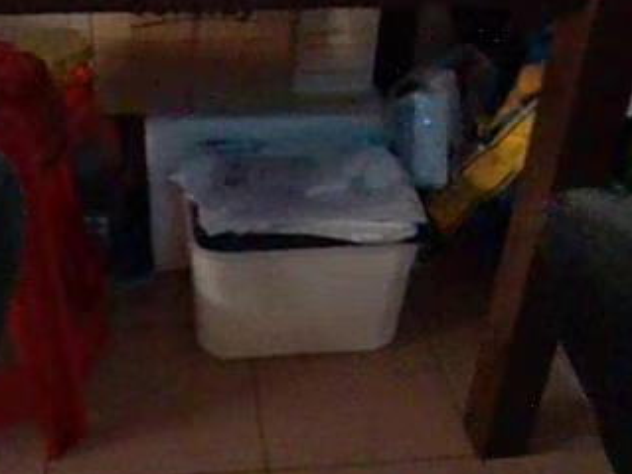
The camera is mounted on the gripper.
What's the range from the camera to the spot at pixel (261,62)?
A. 179.4 centimeters
B. 116.9 centimeters
B

What's the range from the camera to the spot at pixel (111,155)?
A. 224.5 centimeters
B. 121.4 centimeters
B

What's the range from the camera to the spot at pixel (407,208)?
A. 108.3 centimeters
B. 55.9 centimeters
A

What's the range from the camera to the spot at pixel (322,119)?
A. 73.8 centimeters
B. 118.1 centimeters
B

What's the range from the camera to the spot at pixel (488,76)?
A. 55.0 centimeters
B. 117.8 centimeters
C. 252.4 centimeters
B

